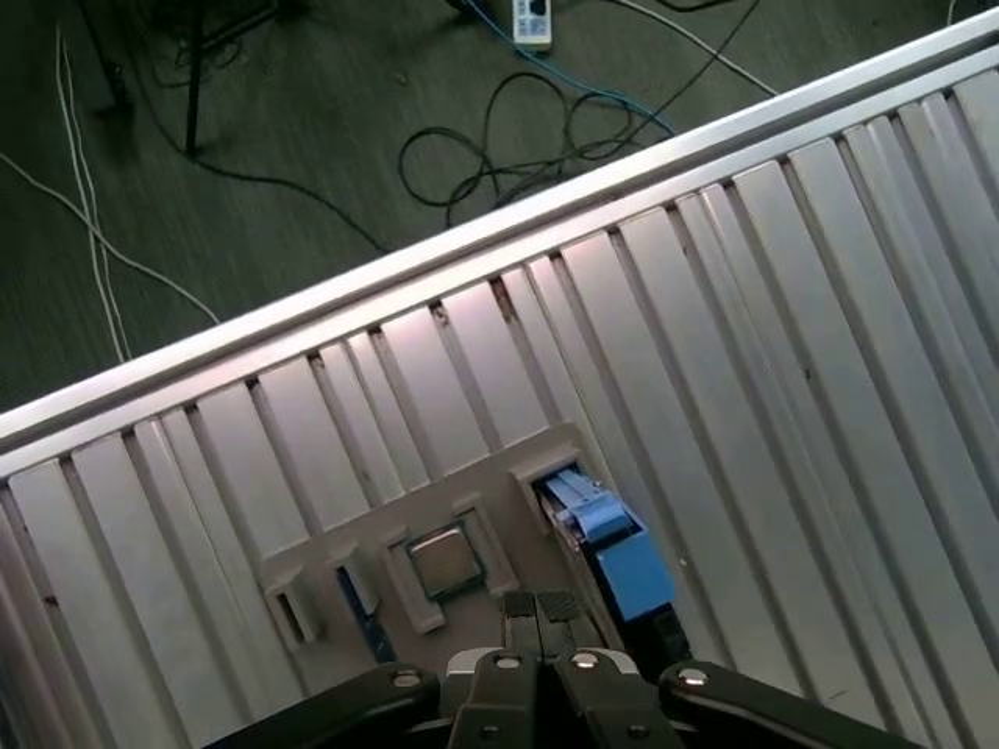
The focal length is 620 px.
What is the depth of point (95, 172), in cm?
119.7
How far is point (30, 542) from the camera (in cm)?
36.9
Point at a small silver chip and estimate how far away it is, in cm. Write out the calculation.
Position in the image: (445, 560)
Endpoints: (417, 573), (472, 551)
Size in the image = sqrt((472 - 417)**2 + (573 - 551)**2) = 59 px
Actual size ~ 3.4 cm
Distance = focal length * actual size / size in the image = 620 * 3.4 / 59 = 35.7 cm
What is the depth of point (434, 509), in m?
0.365
